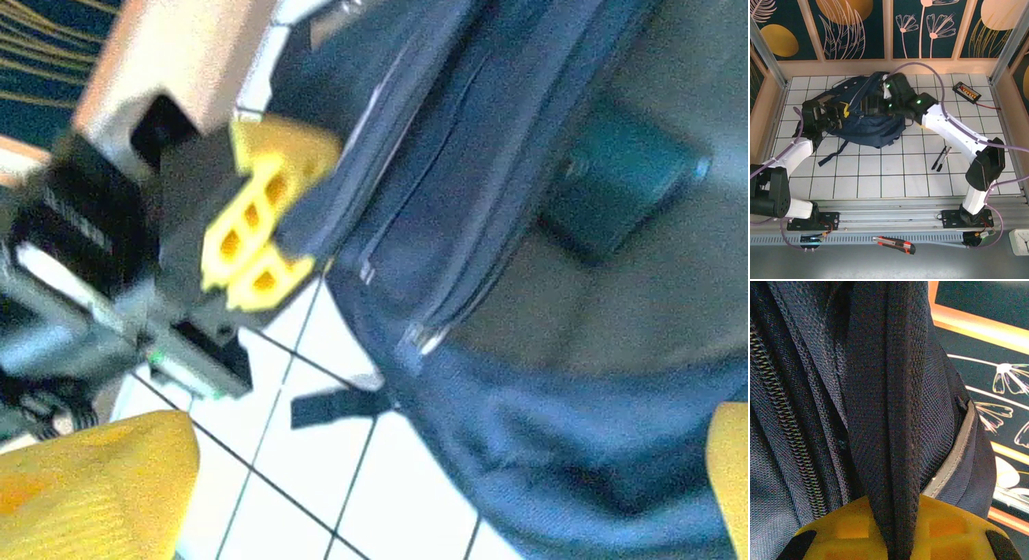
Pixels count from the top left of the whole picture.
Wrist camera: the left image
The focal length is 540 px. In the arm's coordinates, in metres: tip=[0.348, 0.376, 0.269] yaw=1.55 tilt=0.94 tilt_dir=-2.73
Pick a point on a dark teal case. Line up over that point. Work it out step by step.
Dark teal case: pixel (616, 177)
Spot straight below the gripper: (677, 436)
Offset right in the picture ~ 0.006 m (measured parallel to the ground, though from here the point appears left of the landing spot)
Offset up in the picture ~ 0.115 m
Picture right, in the arm's axes = (cos(yaw), sin(yaw)) = (cos(1.55), sin(1.55)) = (0.021, 1.000)
Picture up, in the arm's axes = (-sin(yaw), cos(yaw)) = (-1.000, 0.021)
Move = offset right * picture right + offset up * picture up = 0.006 * (0.021, 1.000) + 0.115 * (-1.000, 0.021) = (-0.115, 0.008) m
Goal = tip + move = (0.348, 0.376) + (-0.115, 0.008) = (0.233, 0.384) m
Distance to move = sqrt((-0.115)**2 + 0.008**2) = 0.115 m
Lined up before the move (within 0.02 m)? 0.115 >= 0.02, so no
